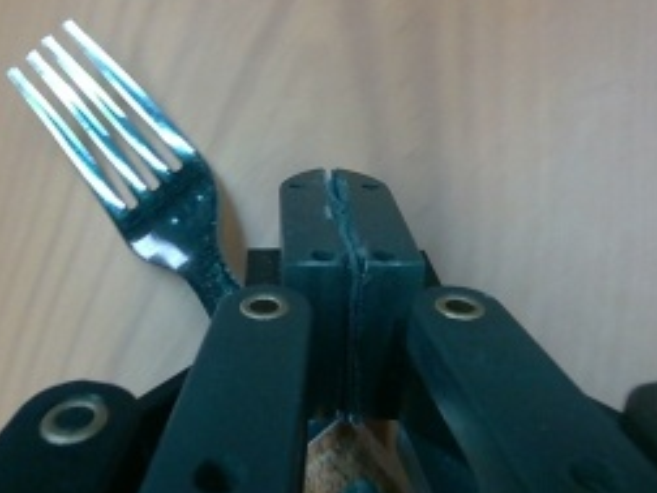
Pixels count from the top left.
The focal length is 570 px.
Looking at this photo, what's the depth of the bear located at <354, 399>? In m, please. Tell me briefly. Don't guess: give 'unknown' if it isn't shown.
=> unknown
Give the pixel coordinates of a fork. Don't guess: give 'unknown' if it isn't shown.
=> <134, 170>
